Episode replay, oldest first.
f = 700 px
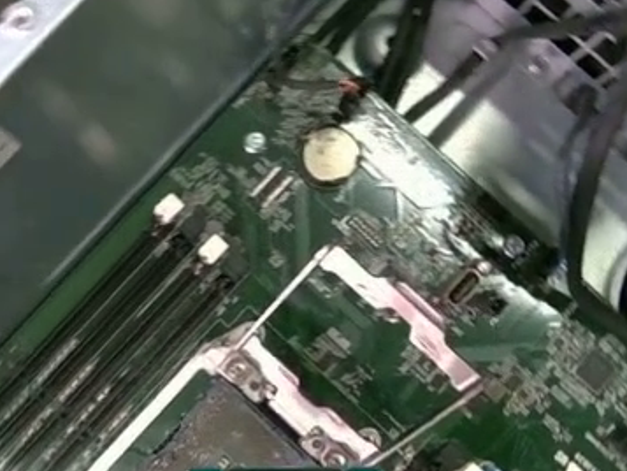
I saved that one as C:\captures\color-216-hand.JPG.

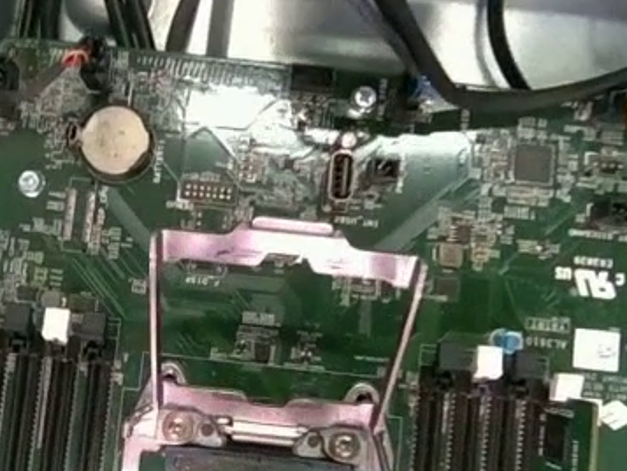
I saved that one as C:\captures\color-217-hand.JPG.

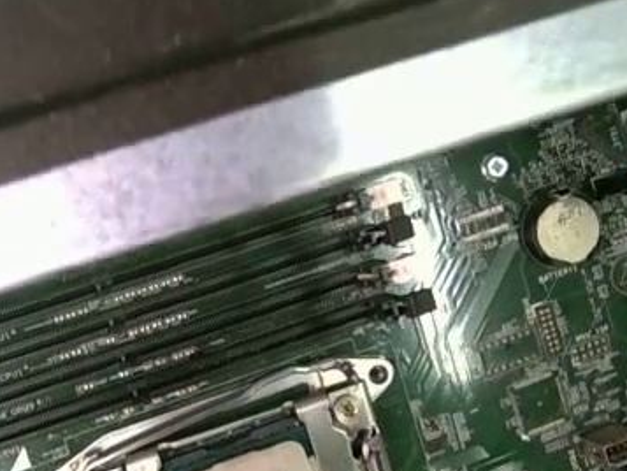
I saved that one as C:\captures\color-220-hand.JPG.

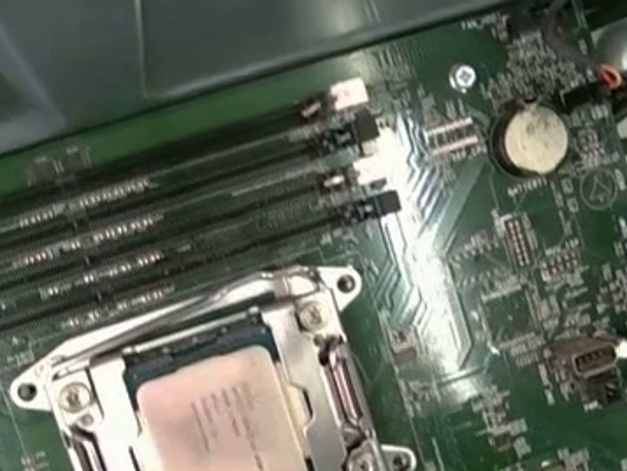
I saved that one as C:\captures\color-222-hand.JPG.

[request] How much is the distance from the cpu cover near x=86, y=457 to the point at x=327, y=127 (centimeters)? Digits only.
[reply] 11.2
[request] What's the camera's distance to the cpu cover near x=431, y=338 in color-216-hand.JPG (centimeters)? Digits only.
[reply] 25.3
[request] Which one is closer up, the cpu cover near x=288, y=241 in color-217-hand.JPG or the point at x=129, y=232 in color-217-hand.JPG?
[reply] cpu cover near x=288, y=241 in color-217-hand.JPG
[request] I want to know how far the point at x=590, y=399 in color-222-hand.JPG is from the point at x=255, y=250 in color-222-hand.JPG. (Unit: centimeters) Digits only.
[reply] 11.5
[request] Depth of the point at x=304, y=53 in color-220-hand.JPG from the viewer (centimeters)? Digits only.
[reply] 4.7
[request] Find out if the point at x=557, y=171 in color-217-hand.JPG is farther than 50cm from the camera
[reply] Nope.
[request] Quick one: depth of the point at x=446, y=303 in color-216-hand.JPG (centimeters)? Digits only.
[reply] 25.6
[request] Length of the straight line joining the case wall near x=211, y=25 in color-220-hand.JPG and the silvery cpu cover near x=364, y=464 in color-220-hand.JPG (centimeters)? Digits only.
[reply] 17.1
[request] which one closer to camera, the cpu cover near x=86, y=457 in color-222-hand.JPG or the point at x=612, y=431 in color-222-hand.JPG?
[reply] cpu cover near x=86, y=457 in color-222-hand.JPG
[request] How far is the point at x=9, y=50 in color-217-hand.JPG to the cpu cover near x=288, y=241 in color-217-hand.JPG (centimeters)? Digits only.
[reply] 11.5
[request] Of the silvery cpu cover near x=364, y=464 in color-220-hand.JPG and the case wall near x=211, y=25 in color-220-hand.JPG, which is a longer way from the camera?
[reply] silvery cpu cover
